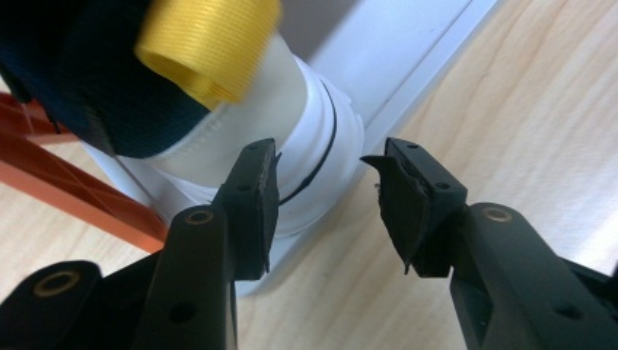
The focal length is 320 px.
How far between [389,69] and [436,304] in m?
0.11

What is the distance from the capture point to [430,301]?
0.431 ft

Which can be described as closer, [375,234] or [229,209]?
[229,209]

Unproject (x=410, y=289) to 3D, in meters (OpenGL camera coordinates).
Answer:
(0.044, -0.049, -0.134)

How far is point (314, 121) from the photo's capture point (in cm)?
12.5

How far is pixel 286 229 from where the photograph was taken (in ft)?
0.47

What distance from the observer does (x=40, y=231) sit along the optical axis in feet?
0.62

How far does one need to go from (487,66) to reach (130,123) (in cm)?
15.7

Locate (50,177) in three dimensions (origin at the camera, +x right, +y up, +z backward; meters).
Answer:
(-0.095, -0.001, -0.115)

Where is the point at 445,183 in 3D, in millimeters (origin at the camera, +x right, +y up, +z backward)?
(35, -2, -81)

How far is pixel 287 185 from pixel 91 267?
7.7 cm

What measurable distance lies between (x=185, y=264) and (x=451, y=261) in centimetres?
6.6

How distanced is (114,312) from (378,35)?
16.1 cm

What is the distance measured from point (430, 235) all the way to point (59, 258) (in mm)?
203

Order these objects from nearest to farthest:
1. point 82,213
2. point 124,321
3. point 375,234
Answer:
point 124,321
point 82,213
point 375,234

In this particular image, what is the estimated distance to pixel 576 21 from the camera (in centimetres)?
14.9

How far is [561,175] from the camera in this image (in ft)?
0.43

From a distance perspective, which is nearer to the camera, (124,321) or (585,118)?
(124,321)

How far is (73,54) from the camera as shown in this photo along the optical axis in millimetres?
79

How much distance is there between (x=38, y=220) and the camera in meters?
0.19

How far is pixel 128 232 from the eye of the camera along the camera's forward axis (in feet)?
0.42

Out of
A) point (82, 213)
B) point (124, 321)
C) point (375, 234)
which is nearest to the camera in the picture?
point (124, 321)

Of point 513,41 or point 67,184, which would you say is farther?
point 513,41
